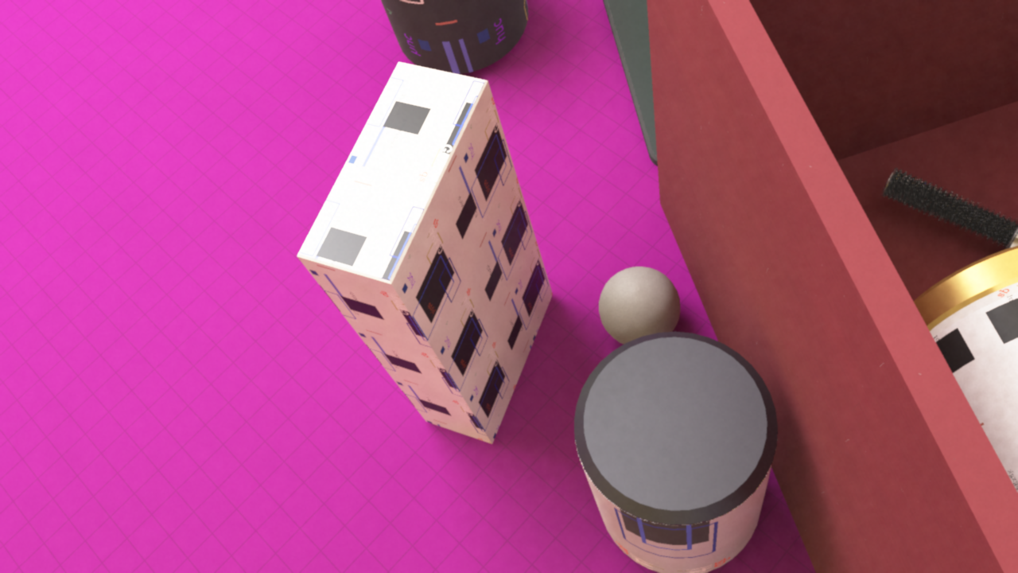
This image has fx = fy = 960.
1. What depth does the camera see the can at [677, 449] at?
It's roughly 343 mm from the lens.
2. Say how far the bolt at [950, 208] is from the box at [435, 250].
They're about 265 mm apart.
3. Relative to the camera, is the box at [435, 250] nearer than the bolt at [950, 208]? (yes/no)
yes
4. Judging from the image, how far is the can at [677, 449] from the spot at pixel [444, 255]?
Around 110 mm.
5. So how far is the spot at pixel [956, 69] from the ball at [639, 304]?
The distance is about 192 mm.
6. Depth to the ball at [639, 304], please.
Maybe 450 mm.
